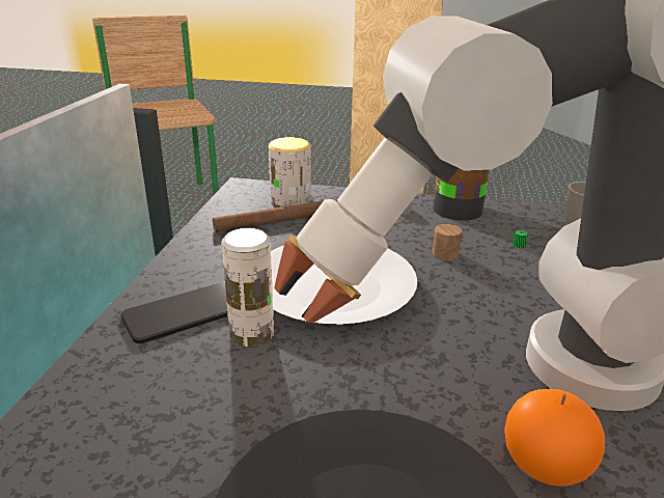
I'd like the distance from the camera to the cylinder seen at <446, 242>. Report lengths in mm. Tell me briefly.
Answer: 843 mm.
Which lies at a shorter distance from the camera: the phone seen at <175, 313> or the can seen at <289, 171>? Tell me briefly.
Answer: The phone sits closer.
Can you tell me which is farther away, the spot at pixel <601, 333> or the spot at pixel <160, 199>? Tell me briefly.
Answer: the spot at pixel <160, 199>
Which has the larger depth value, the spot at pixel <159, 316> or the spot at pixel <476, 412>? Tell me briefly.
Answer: The spot at pixel <159, 316> is more distant.
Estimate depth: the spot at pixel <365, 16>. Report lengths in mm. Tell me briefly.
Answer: I'd say 2089 mm.
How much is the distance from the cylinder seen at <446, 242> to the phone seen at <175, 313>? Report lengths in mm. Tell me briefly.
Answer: Around 400 mm.
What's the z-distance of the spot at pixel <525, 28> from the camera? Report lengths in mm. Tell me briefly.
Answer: Maybe 447 mm.
